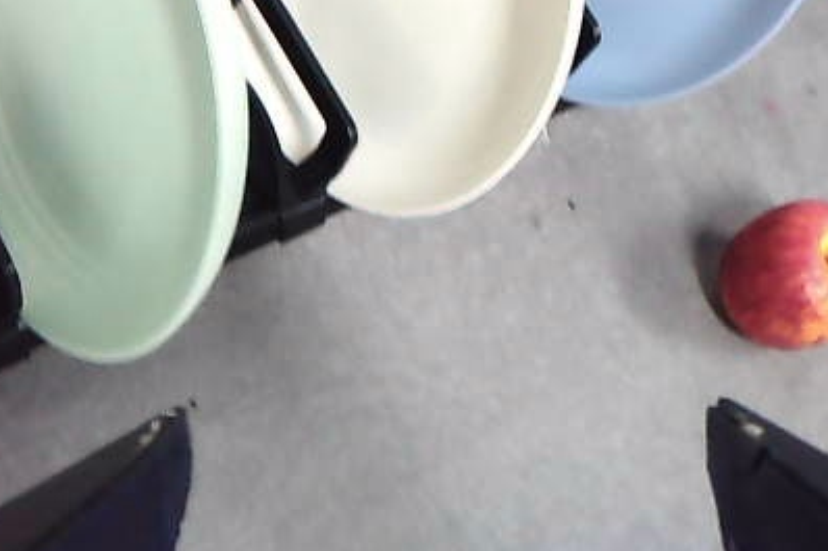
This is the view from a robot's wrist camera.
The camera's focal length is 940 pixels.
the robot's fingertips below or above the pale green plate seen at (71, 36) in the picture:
below
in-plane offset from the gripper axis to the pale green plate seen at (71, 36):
left by 134 mm, then up by 23 mm
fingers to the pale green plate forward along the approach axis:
226 mm
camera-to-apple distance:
451 mm
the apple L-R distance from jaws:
right by 167 mm
